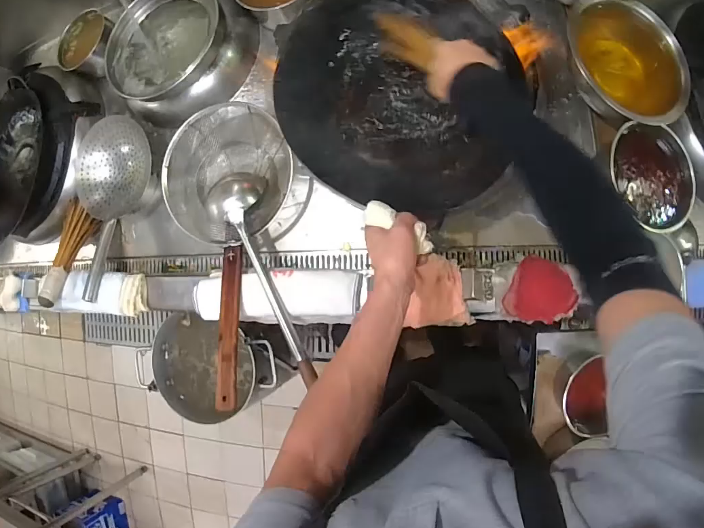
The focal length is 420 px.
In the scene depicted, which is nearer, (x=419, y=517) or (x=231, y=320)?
(x=419, y=517)

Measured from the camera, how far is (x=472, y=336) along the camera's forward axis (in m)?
1.407

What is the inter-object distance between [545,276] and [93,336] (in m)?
1.919

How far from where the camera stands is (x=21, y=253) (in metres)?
1.024

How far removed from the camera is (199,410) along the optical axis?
1021 millimetres

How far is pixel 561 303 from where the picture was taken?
0.725m

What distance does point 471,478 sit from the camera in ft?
0.927

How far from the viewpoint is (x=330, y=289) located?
759 millimetres

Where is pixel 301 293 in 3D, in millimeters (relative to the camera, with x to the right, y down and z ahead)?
(-92, 54, 767)

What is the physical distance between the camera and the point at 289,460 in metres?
0.407

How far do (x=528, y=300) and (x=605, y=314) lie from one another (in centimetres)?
42.8

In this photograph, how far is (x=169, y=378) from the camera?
3.414 ft

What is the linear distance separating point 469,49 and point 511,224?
390 mm

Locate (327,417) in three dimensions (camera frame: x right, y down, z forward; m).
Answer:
(-0.024, 0.168, 0.438)

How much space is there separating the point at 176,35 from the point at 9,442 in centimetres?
229.1

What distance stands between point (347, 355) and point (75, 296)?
0.732 m

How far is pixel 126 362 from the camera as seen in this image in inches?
65.33

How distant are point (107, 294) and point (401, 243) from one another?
2.143 ft

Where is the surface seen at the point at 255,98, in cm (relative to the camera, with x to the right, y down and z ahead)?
(-20.9, -37.3, 86.6)
